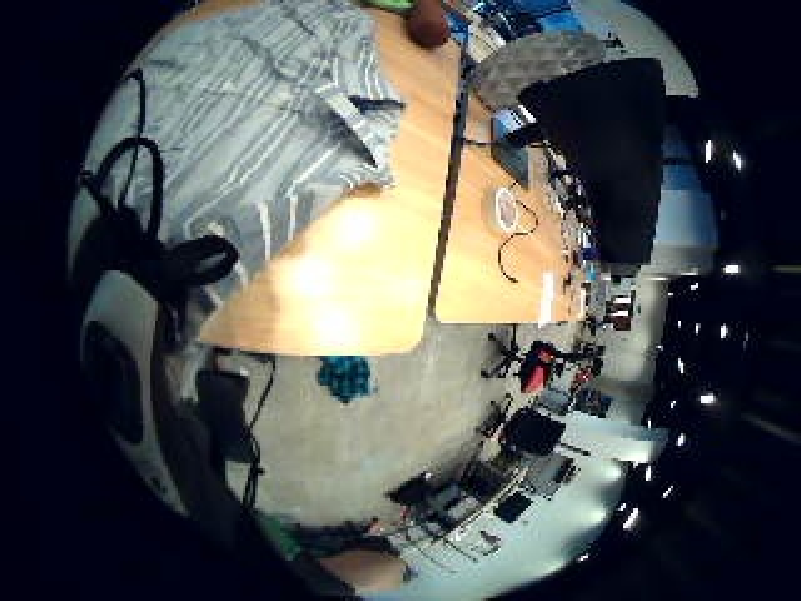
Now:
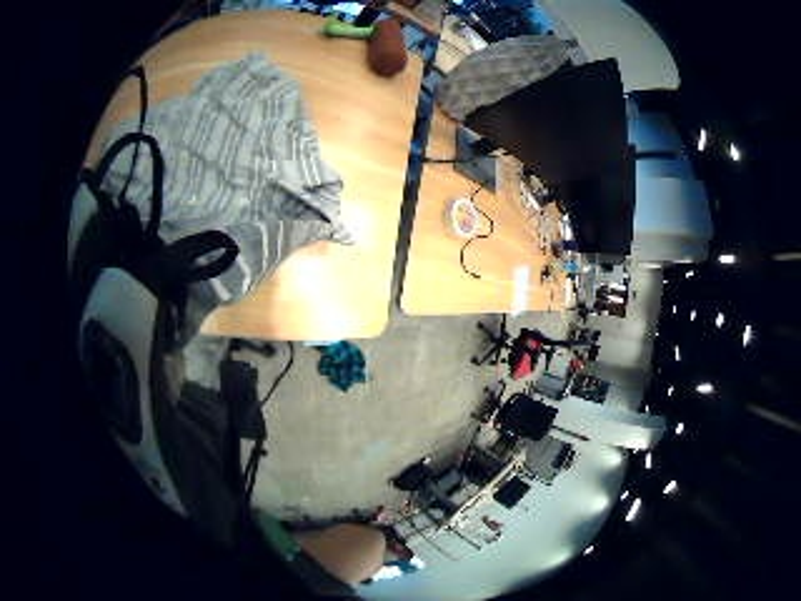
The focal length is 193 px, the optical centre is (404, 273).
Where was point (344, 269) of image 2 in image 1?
[373, 255]
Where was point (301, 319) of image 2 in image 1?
[307, 324]
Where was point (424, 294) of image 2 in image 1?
[460, 297]
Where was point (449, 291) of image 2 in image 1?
[486, 296]
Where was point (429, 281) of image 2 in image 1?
[467, 282]
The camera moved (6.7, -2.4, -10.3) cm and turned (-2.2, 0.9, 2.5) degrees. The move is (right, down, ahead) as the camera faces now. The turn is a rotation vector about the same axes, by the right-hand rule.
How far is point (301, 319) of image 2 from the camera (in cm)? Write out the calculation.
Same point in image 1: (307, 324)
Lens distortion: too large to triangulate
Estimated depth ≈ 30.9 cm
